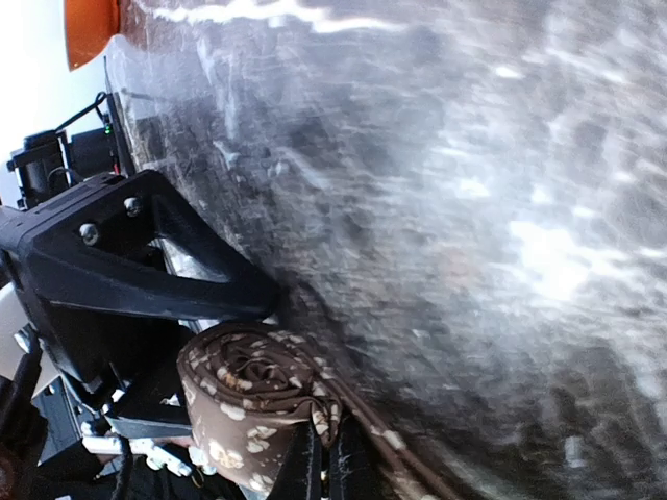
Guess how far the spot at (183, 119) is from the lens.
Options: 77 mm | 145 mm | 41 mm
145 mm
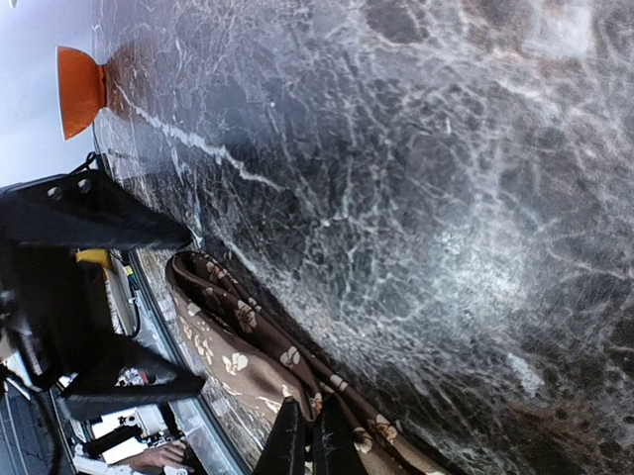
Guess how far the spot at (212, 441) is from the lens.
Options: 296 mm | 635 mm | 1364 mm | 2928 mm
296 mm
